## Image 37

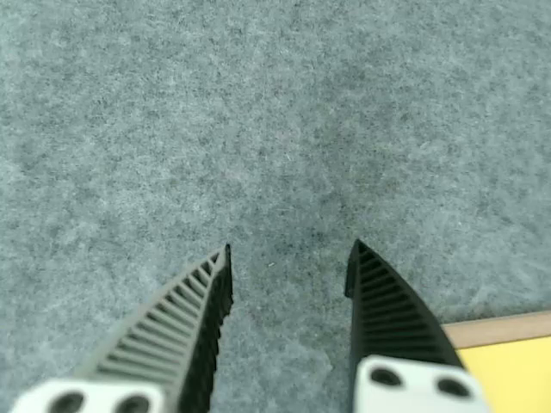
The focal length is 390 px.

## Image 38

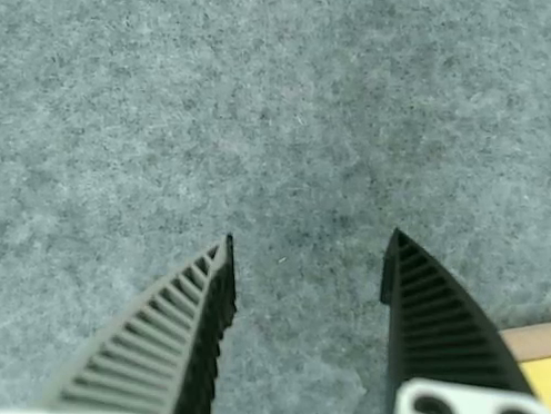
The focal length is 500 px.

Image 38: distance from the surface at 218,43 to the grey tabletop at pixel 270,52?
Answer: around 21 millimetres
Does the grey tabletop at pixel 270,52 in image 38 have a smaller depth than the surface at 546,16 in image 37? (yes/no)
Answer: yes
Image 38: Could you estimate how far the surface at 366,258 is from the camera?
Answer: around 187 millimetres
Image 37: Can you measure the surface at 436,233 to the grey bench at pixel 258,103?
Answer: around 112 millimetres
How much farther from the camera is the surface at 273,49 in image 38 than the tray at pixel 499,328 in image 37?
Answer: 30 millimetres
